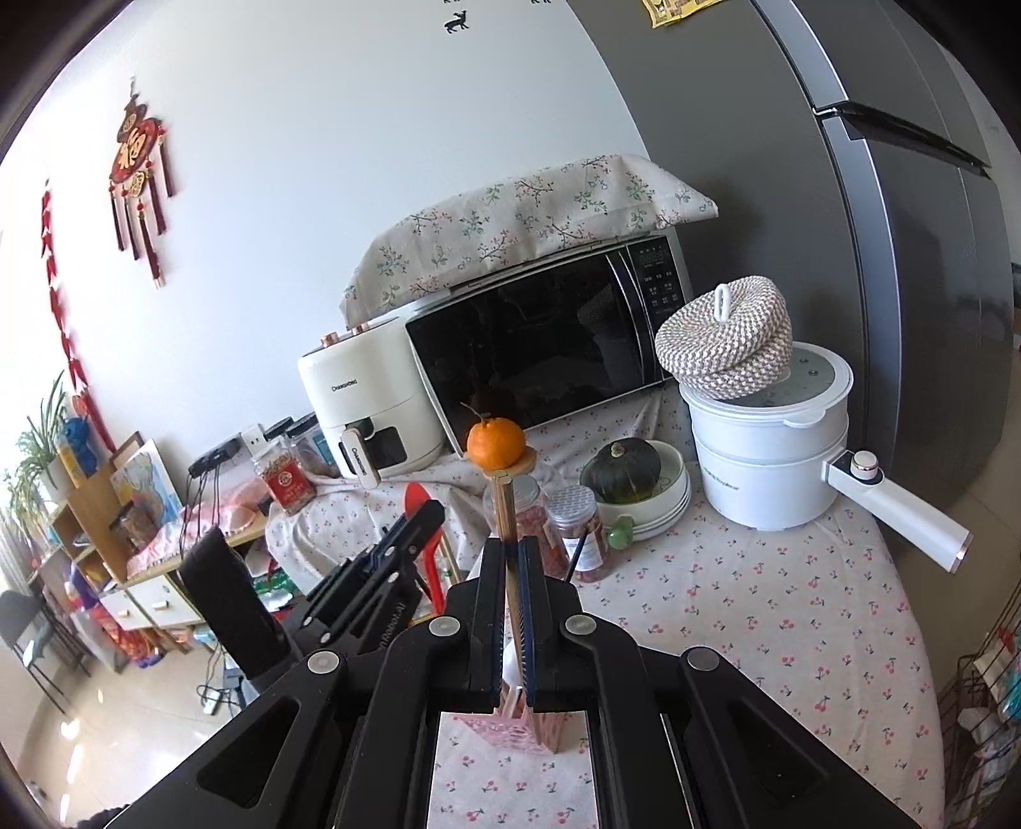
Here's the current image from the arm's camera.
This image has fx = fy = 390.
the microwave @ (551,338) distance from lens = 59.8 centimeters
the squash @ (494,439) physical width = 8.1 centimeters
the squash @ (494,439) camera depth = 53.0 centimeters
